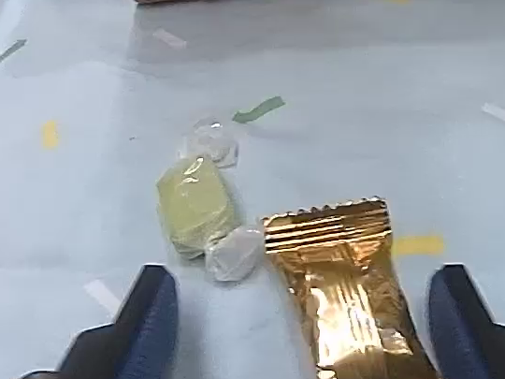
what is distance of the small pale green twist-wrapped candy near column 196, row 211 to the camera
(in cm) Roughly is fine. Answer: 14cm or so.
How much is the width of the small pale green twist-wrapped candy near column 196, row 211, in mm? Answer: Close to 18mm.
